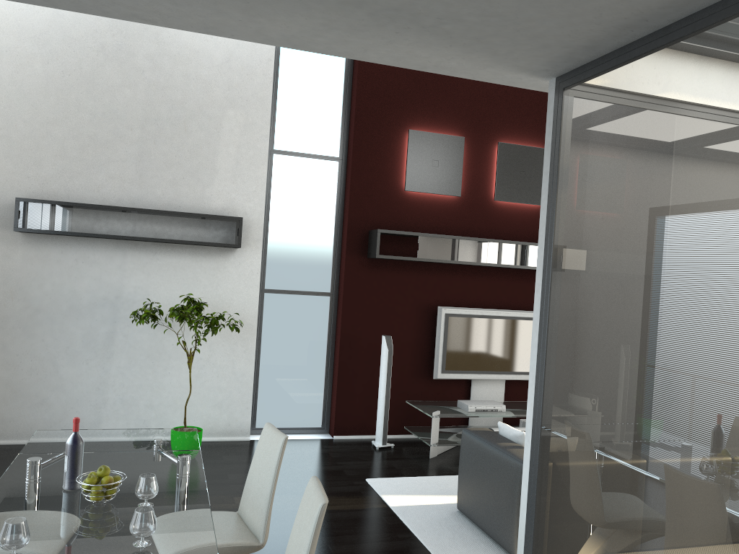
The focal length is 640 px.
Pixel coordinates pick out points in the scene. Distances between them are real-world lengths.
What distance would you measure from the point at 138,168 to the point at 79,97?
0.84 metres

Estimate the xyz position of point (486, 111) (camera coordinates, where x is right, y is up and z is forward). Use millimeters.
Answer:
(1352, 1910, 7380)

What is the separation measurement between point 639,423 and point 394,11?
5.25ft

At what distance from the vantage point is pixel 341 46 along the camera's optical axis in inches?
99.0

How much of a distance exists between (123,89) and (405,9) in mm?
4874

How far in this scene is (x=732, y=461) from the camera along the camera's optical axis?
5.84 feet

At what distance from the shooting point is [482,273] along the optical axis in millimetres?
7416

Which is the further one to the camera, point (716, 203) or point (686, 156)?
point (686, 156)

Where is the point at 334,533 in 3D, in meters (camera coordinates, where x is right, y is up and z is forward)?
(-0.24, -1.78, 4.44)

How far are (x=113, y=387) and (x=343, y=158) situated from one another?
3.37 meters

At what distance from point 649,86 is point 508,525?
120 inches

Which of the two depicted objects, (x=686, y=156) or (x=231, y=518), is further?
(x=231, y=518)

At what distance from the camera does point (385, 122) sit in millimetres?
7016

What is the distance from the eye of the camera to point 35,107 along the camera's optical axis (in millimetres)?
5981

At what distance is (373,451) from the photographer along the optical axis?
6519mm

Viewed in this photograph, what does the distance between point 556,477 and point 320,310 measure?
471cm

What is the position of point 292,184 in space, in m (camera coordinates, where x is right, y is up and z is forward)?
(-0.83, 1.01, 6.94)

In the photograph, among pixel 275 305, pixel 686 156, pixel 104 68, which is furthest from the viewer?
pixel 275 305

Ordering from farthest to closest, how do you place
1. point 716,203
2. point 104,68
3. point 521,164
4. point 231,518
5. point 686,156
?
point 521,164 > point 104,68 > point 231,518 > point 686,156 > point 716,203

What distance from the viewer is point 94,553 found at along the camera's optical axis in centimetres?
232

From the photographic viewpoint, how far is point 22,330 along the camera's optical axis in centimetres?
600

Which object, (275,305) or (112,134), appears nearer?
(112,134)

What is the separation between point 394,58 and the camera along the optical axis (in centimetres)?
262
